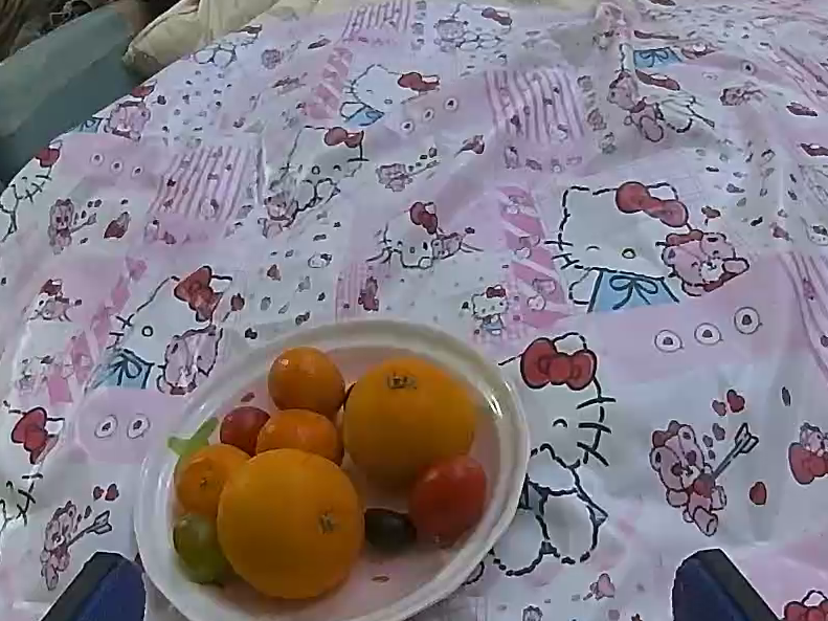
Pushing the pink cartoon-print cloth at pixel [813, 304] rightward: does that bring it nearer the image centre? no
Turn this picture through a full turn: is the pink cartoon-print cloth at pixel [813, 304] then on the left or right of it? right
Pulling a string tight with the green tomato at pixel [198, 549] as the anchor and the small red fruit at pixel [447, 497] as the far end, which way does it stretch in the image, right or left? right
